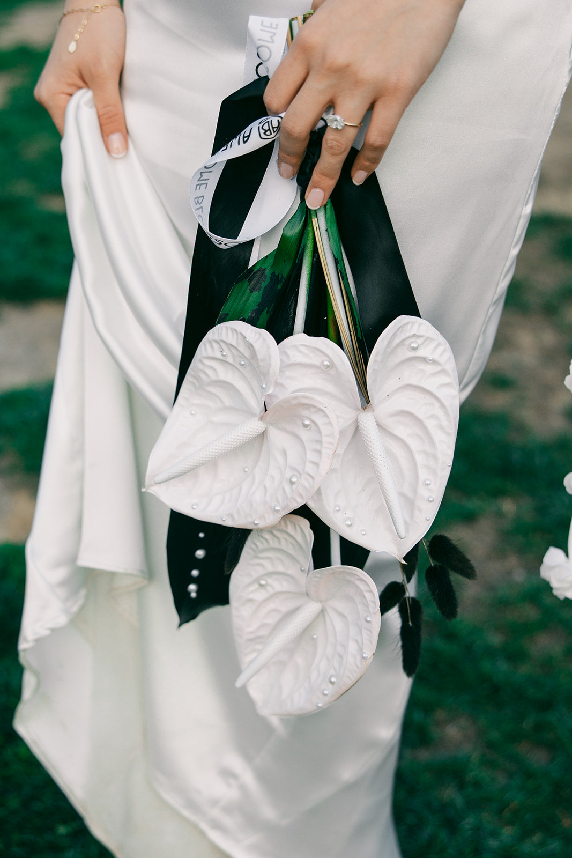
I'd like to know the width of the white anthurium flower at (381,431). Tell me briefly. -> Around 12.0 cm, I'd say.
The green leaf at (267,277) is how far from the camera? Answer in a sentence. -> I'd say 81.3 cm.
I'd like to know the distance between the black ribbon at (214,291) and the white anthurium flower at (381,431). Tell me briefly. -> approx 17.2 cm
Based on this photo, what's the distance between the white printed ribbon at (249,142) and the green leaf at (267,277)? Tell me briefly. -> Just about 8.9 cm.
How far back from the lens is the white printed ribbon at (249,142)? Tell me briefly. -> Approximately 80.0 cm.
